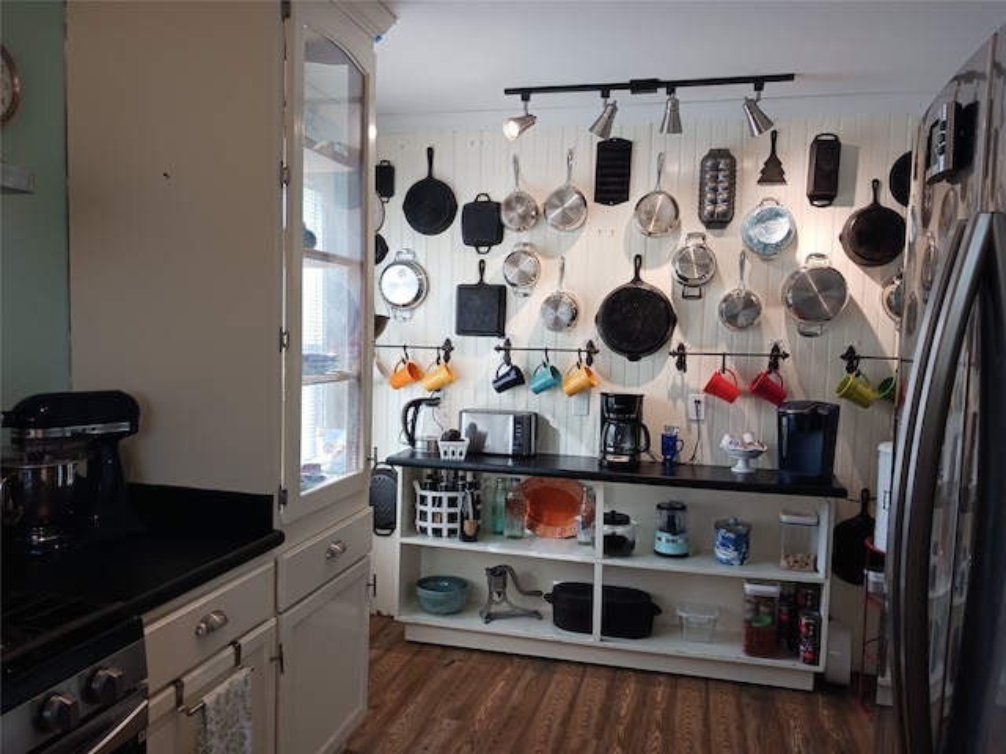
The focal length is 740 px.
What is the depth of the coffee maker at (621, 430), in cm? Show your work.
Edge pixels: (625, 393), (625, 468)
True size ≈ 32.9 cm
Size in pixels = 468 − 393 = 75 px
Distance from the camera = focal length × true size ÷ size in pixels = 740 × 32.9 ÷ 75 = 324.6 cm
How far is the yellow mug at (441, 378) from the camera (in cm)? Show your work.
Edge pixels: (423, 386), (453, 369)
True size ≈ 16.2 cm
Size in pixels = √((453 − 423)² + (386 − 369)²) = 34 px
Distance from the camera = focal length × true size ÷ size in pixels = 740 × 16.2 ÷ 34 = 352.6 cm
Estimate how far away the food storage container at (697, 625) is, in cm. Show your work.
Edge pixels: (677, 616), (719, 616)
True size ≈ 17.5 cm
Size in pixels = 719 − 677 = 42 px
Distance from the camera = focal length × true size ÷ size in pixels = 740 × 17.5 ÷ 42 = 308.3 cm
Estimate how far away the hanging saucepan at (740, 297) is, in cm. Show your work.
Edge pixels: (745, 251), (717, 316)
True size ≈ 30.7 cm
Size in pixels = √((745 − 717)² + (316 − 251)²) = 71 px
Distance from the camera = focal length × true size ÷ size in pixels = 740 × 30.7 ÷ 71 = 320.0 cm
